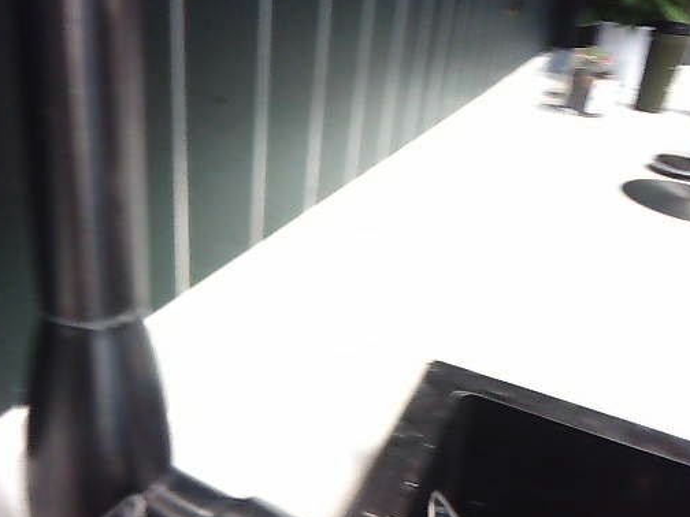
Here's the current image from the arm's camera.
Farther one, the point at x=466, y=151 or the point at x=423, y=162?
The point at x=466, y=151.
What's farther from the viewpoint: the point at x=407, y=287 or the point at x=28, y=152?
Probably the point at x=407, y=287.
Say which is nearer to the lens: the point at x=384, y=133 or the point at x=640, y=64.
The point at x=384, y=133 is in front.
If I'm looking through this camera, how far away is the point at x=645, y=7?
It's roughly 130.2 cm from the lens.
